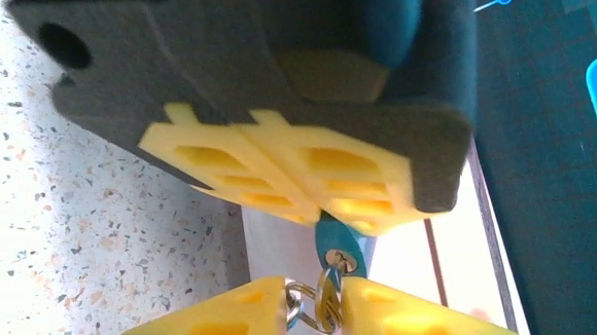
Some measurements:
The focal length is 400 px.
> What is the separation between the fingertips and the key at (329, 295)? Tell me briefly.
0.2 inches, roughly.
